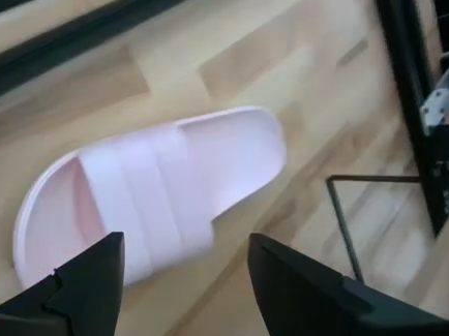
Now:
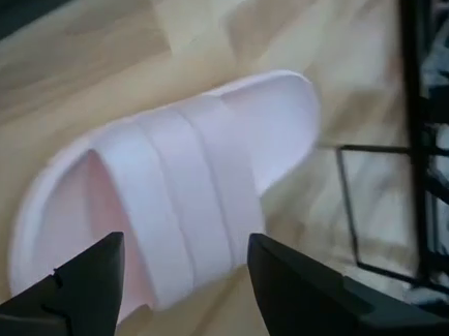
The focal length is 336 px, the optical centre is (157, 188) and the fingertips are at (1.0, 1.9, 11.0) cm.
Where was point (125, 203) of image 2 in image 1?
[97, 201]
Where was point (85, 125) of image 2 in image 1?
[79, 145]
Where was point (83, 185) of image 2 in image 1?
[71, 185]
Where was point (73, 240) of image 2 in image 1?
[63, 227]
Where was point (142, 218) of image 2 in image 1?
[110, 215]
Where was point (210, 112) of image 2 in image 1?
[167, 137]
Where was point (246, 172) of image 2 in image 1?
[205, 190]
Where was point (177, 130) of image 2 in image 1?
[140, 150]
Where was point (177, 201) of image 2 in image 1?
[139, 203]
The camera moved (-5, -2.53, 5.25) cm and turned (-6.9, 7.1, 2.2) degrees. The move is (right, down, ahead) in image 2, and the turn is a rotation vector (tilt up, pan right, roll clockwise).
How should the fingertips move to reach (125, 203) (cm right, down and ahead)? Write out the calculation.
Match in image 1: (97, 201)
Lens distortion: small
Corrected for the turn = (97, 201) rotated by (6.9, -7.1, -2.2) degrees = (52, 163)
Shift in x = 52 - 125 = -73 px
Pixels from centre = 52 - 157 = -105 px
Depth = (focal length · move right - pixels from centre · move ahead) / shift = (336 · (-5) - (-105) · 5.25) / (-73) = (-1680 - (-551.25)) / (-73) = -1128.75 / (-73) = 15.5 cm
Right of the camera = (x - centre x) · depth / focal length = (125 - 157) · 15.5 / 336 = -1.5 cm
Down from the camera = (y - centre y) · depth / focal length = (203 - 188) · 15.5 / 336 = 0.7 cm
From the fingertips = (right, down, depth) - fingertips = (-1.5, 0.7, 15.5) - (1.0, 1.9, 11.0) = (-2.5, -1.2, 4.5) cm
If I closed now, would that point be between the fingertips? no
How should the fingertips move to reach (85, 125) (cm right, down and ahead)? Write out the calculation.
Match in image 1: (79, 145)
Lens distortion: small
Corrected for the turn = (79, 145) rotated by (6.9, -7.1, -2.2) degrees = (29, 105)
Shift in x = 29 - 85 = -56 px
Pixels from centre = 29 - 157 = -128 px
Depth = (focal length · move right - pixels from centre · move ahead) / shift = (336 · (-5) - (-128) · 5.25) / (-56) = (-1680 - (-672)) / (-56) = -1008 / (-56) = 18.0 cm
Right of the camera = (x - centre x) · depth / focal length = (85 - 157) · 18.0 / 336 = -3.9 cm
Down from the camera = (y - centre y) · depth / focal length = (125 - 188) · 18.0 / 336 = -3.4 cm
From the fingertips = (right, down, depth) - fingertips = (-3.9, -3.4, 18.0) - (1.0, 1.9, 11.0) = (-4.9, -5.3, 7.0) cm
If I closed now, would that point be between the fingertips? no
